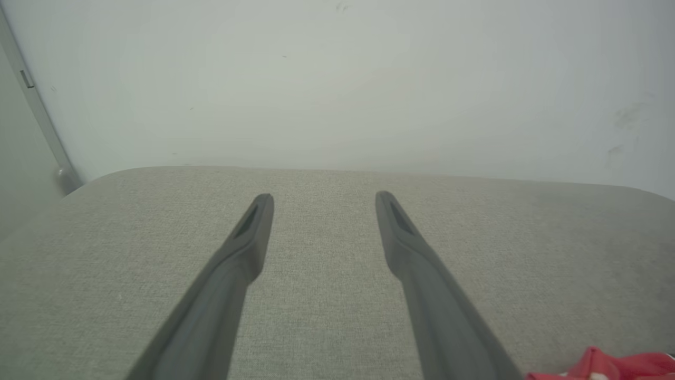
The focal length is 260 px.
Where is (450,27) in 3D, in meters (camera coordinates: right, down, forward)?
(0.226, -0.301, 0.497)

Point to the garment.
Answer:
[622, 367]

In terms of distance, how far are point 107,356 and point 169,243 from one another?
114 millimetres

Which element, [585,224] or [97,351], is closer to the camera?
[97,351]

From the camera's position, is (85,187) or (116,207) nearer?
(116,207)

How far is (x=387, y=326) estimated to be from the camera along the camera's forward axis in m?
0.207

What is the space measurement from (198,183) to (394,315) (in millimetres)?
324

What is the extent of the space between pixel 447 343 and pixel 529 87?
0.693 metres

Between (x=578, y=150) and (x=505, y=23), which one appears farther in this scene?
(x=578, y=150)

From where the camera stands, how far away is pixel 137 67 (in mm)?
524

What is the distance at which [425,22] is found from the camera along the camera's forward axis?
1.614 ft

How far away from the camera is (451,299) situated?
61 mm

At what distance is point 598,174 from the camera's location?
680mm

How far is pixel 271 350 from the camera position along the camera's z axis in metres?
0.186

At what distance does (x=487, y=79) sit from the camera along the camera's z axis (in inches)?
21.57

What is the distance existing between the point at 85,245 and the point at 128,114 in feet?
1.420

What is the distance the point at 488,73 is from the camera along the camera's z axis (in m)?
0.542

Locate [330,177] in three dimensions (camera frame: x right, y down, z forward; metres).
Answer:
(-0.007, -0.007, 0.427)
